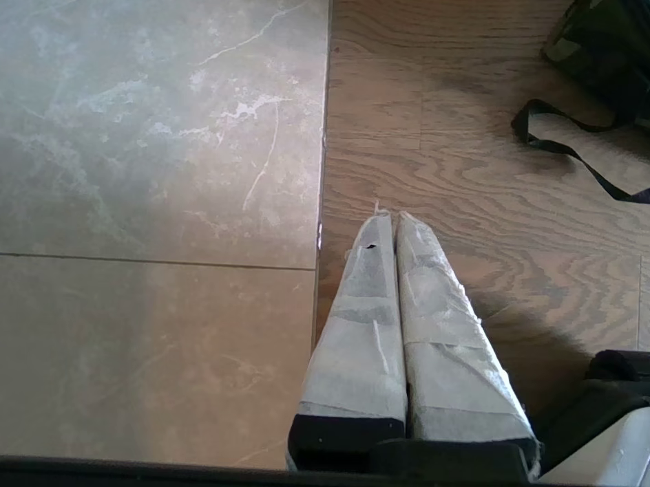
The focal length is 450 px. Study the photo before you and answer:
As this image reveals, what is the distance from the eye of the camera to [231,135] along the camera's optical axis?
0.62 metres

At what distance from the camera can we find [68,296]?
0.62m

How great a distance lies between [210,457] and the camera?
589mm

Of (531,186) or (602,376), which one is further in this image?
(531,186)

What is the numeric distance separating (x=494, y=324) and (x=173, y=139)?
50.7 cm

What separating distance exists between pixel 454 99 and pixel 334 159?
0.18 meters

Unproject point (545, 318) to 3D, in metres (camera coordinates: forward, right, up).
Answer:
(0.588, 0.302, -0.102)

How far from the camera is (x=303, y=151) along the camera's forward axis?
61.5 centimetres

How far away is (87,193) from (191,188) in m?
0.14

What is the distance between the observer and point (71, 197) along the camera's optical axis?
0.63 metres

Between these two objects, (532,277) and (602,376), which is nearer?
(602,376)

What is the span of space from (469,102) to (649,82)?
0.688 ft

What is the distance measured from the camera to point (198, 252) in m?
0.61

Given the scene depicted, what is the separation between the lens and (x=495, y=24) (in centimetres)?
60.6

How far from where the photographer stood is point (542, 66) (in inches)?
23.63

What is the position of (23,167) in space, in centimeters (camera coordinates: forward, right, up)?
(63.6, -41.7, 10.5)

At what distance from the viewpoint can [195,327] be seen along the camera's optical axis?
23.76 inches

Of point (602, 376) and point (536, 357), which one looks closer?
point (602, 376)

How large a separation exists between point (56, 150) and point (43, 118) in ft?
0.16

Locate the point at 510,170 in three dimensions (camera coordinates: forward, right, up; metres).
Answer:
(0.598, 0.256, 0.100)

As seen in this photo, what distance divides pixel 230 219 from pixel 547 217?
434 mm
